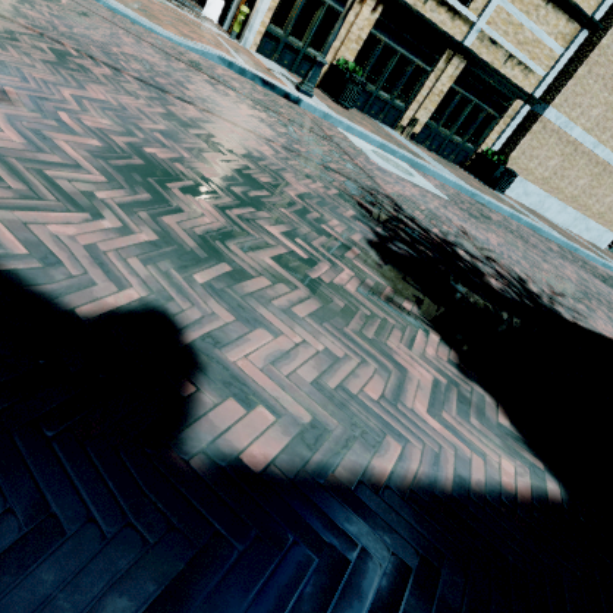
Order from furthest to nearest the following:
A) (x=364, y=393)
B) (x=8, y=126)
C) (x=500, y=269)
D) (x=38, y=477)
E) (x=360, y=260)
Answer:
(x=500, y=269), (x=360, y=260), (x=8, y=126), (x=364, y=393), (x=38, y=477)

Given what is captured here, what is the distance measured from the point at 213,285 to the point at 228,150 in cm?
249

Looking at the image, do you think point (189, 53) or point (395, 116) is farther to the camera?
point (395, 116)

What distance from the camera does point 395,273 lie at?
397 cm

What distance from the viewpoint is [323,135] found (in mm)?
8298

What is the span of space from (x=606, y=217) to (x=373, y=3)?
16.7m

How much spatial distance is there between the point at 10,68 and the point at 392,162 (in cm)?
824

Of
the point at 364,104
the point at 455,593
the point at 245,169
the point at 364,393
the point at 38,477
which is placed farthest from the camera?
the point at 364,104

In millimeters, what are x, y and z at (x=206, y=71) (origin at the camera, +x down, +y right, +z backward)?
(-3852, -1660, -7415)

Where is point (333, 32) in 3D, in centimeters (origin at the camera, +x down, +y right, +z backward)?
(-618, 57, -1054)

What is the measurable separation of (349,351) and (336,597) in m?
1.29

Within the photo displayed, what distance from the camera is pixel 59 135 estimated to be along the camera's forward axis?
8.66 ft

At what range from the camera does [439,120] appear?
1834 cm

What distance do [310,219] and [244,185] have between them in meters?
0.62

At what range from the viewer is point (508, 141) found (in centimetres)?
2055

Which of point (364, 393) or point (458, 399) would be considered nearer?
point (364, 393)

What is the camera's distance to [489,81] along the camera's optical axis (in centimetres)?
1787

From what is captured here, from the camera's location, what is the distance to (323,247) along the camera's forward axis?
3.55 meters

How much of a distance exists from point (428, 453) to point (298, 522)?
0.88 meters

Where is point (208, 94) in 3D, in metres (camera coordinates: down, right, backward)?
(-2.79, -1.30, -5.97)

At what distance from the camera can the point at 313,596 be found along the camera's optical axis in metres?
1.28

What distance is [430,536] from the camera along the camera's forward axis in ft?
5.65

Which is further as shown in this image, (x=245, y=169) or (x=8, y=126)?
(x=245, y=169)
